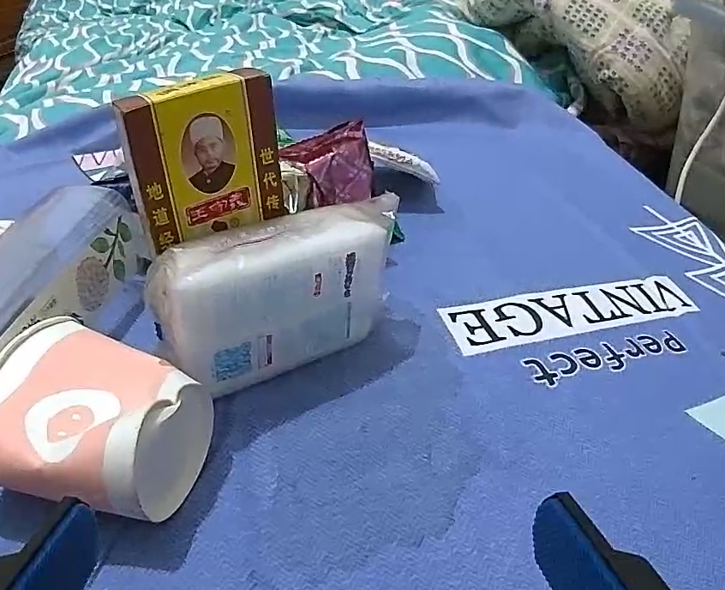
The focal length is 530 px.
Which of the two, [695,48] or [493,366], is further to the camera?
[695,48]

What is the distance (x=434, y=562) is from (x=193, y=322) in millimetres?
120

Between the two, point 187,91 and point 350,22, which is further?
point 350,22

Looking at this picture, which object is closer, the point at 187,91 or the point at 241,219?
the point at 187,91

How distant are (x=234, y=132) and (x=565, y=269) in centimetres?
21.0

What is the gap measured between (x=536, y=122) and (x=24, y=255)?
1.620ft

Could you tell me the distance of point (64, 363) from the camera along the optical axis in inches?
6.90

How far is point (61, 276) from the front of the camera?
211 mm

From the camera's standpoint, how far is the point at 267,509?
0.583 feet

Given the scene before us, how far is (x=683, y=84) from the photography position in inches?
22.54

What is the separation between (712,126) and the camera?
0.460 m

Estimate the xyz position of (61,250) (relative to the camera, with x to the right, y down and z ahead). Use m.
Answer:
(-0.139, -0.024, 0.217)

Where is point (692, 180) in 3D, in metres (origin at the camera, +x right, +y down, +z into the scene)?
(0.419, -0.156, 0.566)

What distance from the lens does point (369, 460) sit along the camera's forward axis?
0.197 meters

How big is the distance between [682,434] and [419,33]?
0.737 meters

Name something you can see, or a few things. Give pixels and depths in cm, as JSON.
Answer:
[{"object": "tipped pink cup", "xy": [75, 420], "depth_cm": 15.5}]

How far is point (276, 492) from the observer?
183 millimetres

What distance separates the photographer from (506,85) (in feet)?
1.799
